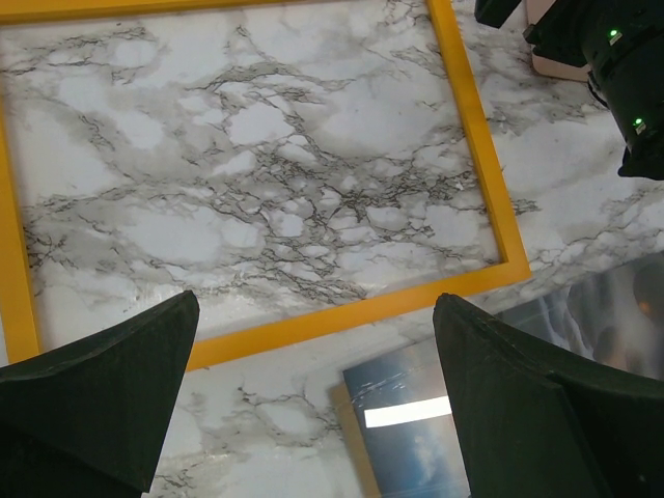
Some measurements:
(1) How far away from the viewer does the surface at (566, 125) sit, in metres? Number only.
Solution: 0.438
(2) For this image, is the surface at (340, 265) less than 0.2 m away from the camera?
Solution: No
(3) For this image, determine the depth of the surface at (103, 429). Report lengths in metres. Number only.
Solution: 0.087
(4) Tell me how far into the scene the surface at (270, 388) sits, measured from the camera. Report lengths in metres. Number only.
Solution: 0.341
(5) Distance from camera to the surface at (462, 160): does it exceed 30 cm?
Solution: Yes
